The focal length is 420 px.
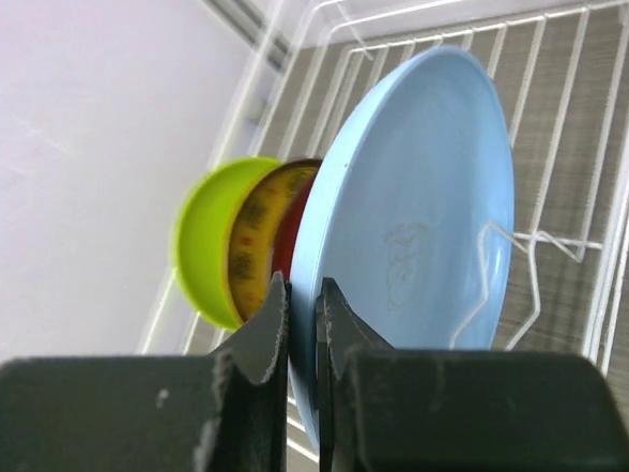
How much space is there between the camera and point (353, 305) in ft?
0.519

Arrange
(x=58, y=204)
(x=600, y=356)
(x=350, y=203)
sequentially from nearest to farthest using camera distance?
(x=350, y=203), (x=600, y=356), (x=58, y=204)

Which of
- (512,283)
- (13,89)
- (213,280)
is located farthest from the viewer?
(13,89)

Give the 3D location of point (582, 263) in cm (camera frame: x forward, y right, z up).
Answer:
(27.7, 18.0, -1.9)

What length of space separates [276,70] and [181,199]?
21.9 cm

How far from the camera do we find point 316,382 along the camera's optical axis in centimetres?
11.3

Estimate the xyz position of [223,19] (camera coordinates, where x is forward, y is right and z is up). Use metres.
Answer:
(0.498, -0.109, 0.258)

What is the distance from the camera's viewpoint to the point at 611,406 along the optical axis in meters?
0.032

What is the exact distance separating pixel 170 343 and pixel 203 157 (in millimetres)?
228

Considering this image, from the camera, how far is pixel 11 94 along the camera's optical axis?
14.21 inches

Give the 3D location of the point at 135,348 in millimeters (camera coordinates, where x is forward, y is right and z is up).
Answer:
(482, -205, -129)

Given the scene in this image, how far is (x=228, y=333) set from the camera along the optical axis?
1.486ft

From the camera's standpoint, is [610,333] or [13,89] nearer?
[610,333]

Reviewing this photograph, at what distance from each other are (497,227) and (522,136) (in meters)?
0.155

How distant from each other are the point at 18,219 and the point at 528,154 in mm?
441

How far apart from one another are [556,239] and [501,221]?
108 mm

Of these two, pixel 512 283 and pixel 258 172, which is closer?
pixel 512 283

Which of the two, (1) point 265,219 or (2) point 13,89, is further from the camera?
(2) point 13,89

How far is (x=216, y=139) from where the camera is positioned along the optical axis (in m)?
0.521

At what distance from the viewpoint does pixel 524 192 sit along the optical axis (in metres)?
0.314

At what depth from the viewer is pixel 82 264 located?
1.400 feet

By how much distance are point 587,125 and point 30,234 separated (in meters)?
0.477

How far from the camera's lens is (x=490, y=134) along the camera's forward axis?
0.195m
